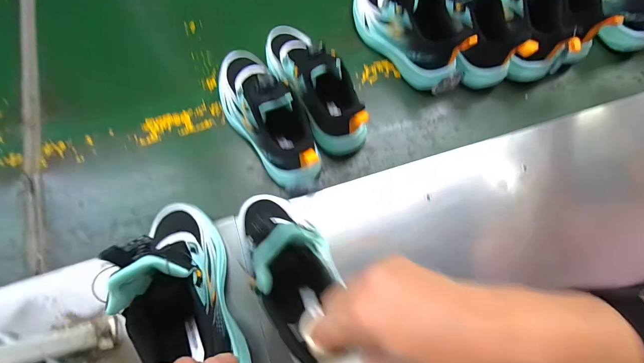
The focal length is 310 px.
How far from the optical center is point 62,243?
402 millimetres

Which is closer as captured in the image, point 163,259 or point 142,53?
point 163,259

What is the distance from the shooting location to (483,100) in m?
0.503

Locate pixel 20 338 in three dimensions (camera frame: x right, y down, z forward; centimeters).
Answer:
(-32.7, 17.0, 33.7)

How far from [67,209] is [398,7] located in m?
0.533

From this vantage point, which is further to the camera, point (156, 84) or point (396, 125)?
point (156, 84)

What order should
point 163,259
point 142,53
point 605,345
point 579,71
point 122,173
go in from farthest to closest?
point 142,53 → point 579,71 → point 122,173 → point 163,259 → point 605,345

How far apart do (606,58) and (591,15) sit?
115mm

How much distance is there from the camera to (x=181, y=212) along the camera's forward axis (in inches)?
14.49

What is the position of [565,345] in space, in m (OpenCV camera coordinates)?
(0.129, 0.087, 0.165)

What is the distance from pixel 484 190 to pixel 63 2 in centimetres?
75.4

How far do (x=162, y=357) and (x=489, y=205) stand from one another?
42.8 centimetres

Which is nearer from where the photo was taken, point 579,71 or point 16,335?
point 16,335

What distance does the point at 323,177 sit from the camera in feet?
1.453

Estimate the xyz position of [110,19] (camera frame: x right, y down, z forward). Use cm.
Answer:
(-40.3, -30.9, 58.6)

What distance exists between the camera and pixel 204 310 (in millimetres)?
268

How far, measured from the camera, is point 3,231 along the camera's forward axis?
0.404 m

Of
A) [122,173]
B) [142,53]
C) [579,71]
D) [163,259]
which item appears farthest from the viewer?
[142,53]

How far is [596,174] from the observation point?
1.565ft

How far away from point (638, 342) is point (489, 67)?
0.405m

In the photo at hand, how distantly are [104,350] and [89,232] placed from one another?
0.147 meters

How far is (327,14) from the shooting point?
1.943 feet

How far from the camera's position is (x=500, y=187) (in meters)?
0.442
